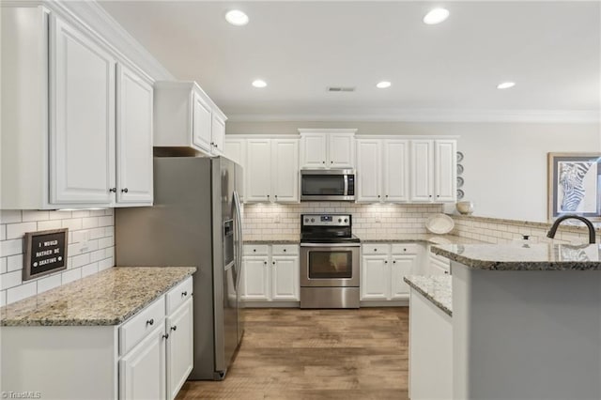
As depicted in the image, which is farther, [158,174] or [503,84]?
[503,84]

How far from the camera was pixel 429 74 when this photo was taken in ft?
9.62

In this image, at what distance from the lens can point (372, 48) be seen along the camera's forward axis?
2389 mm

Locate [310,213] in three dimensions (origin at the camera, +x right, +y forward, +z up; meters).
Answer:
(0.15, 4.16, -0.21)

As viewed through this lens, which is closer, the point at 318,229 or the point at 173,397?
the point at 173,397

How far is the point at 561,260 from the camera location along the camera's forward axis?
2.89 ft

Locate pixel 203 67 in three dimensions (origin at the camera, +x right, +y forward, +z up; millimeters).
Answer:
(-973, 2729, 1331)

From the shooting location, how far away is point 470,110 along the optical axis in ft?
13.7

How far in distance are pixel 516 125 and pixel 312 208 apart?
3.51 meters

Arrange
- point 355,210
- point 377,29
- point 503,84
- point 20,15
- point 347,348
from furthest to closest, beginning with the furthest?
point 355,210 > point 503,84 > point 347,348 > point 377,29 > point 20,15

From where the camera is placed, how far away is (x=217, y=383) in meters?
2.21

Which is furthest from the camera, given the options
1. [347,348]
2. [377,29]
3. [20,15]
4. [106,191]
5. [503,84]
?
[503,84]

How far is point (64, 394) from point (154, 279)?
705 mm

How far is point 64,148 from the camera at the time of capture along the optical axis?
4.38 feet

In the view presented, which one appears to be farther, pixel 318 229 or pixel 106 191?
pixel 318 229

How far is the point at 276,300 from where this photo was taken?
3.66m

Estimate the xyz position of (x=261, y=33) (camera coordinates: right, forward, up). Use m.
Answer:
(-0.31, 2.16, 1.32)

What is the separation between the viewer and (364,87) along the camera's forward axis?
327 centimetres

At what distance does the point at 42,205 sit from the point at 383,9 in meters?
2.32

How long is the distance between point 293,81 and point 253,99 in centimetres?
77

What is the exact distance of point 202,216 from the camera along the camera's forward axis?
7.09ft

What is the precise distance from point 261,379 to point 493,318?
77.8 inches

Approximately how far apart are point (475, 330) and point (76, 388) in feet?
5.69
